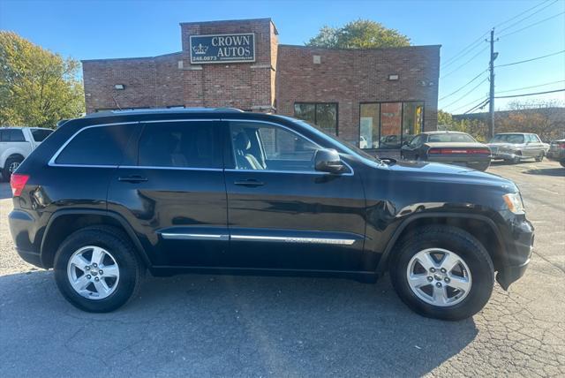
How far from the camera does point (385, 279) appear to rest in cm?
396

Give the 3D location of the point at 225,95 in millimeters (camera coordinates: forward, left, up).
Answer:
(13469, 2161, 3535)

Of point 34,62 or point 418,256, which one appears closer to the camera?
point 418,256

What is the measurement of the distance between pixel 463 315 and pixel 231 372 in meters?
1.99

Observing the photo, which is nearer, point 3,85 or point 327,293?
point 327,293

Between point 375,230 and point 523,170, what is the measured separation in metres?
15.3

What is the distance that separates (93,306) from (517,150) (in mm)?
20506

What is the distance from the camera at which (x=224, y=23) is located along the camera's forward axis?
12898 mm

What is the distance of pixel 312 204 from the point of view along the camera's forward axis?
3.04 m

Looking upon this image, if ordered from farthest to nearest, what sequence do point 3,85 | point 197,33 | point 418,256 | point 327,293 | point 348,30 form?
point 348,30, point 3,85, point 197,33, point 327,293, point 418,256

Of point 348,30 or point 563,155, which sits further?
point 348,30

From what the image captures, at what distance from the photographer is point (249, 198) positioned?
122 inches

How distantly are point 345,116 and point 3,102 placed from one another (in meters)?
24.1

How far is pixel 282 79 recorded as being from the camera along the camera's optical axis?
15680 mm

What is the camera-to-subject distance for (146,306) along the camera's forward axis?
3.43m

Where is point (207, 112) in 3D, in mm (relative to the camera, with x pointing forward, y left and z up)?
(3361, 707, 723)

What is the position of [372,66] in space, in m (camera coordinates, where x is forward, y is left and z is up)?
(15.82, -4.00, 5.45)

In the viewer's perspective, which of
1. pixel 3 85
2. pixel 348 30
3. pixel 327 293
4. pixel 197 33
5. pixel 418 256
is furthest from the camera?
pixel 348 30

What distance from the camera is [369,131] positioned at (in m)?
16.3

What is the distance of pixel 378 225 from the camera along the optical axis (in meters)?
3.02

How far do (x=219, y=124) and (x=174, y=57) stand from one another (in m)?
14.0

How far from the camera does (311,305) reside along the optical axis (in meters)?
3.39

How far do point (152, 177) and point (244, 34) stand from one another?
1120 centimetres
